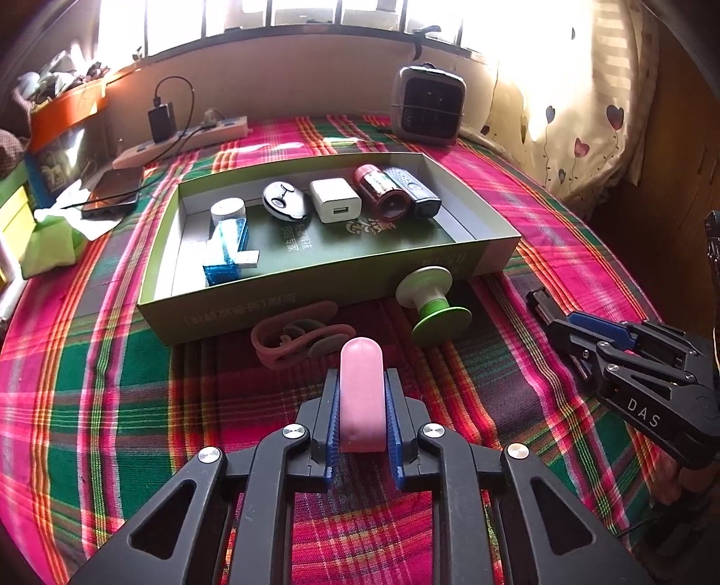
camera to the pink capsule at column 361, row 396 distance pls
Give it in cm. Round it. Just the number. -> 10
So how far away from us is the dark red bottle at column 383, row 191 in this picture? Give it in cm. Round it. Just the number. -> 19
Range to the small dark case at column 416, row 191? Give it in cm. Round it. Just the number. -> 21
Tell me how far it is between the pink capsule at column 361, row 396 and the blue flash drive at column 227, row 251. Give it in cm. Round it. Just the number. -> 12
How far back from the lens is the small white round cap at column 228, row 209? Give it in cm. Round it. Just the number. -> 18
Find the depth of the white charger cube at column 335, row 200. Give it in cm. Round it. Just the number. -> 19
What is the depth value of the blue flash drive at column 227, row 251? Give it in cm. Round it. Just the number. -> 16
